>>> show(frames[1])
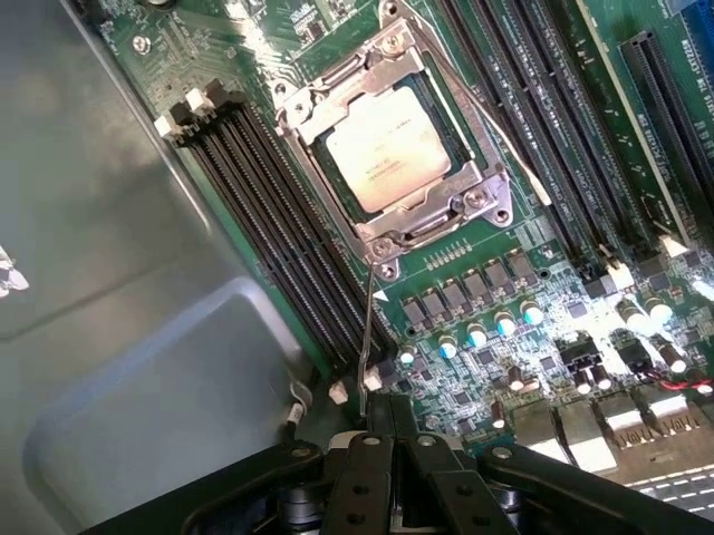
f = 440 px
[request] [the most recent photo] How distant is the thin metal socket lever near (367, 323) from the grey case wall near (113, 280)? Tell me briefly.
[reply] It's about 4.3 inches.
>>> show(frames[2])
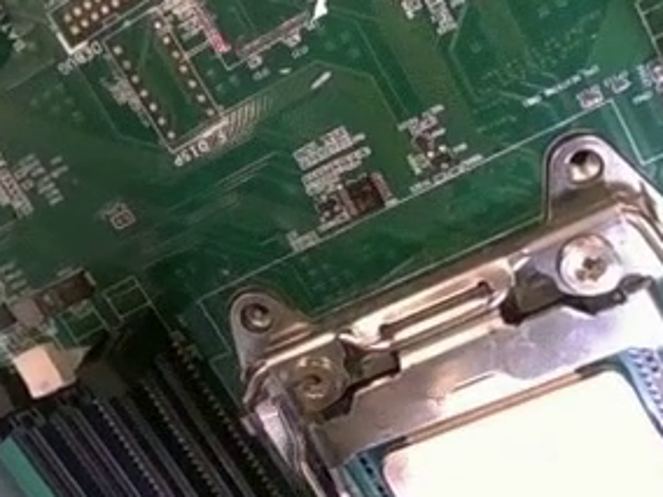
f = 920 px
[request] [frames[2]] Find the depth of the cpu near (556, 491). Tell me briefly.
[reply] Approximately 5.9 inches.
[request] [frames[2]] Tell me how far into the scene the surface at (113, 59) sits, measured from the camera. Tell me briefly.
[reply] Depth: 5.5 inches.
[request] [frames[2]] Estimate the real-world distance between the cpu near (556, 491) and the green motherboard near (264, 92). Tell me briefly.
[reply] That's roughly 3.1 inches.
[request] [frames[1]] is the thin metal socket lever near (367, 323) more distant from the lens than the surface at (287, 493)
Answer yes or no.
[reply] Yes.
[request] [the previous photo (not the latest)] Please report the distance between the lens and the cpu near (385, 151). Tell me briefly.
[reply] The cpu near (385, 151) sits about 7.2 inches away.
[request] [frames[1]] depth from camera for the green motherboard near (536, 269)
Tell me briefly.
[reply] I'd say 7.6 inches.
